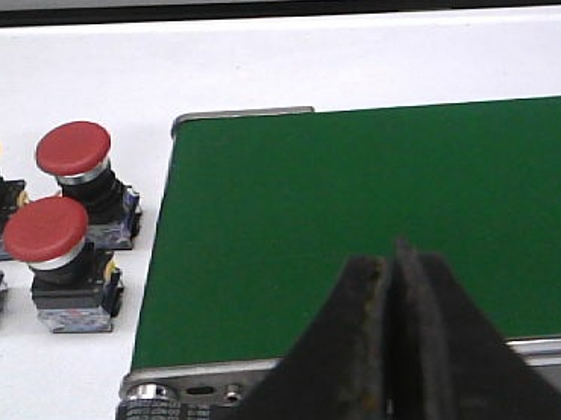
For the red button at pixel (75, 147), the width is 4 centimetres.
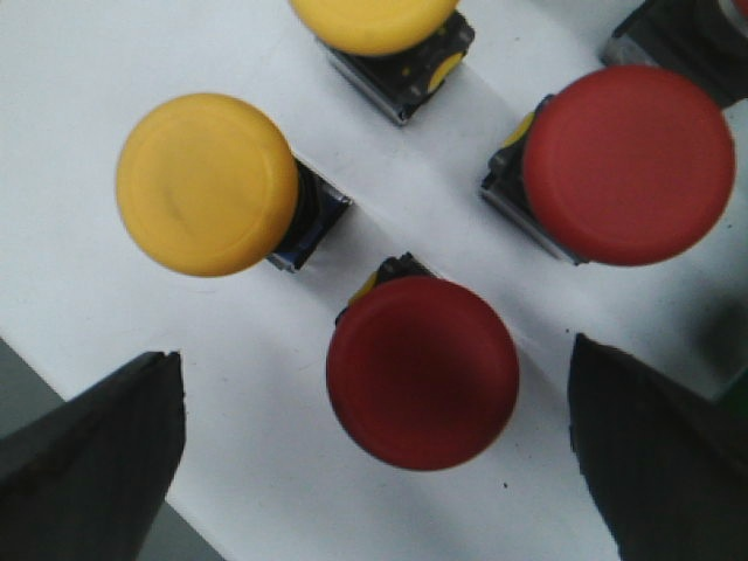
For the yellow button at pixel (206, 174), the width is 4 centimetres.
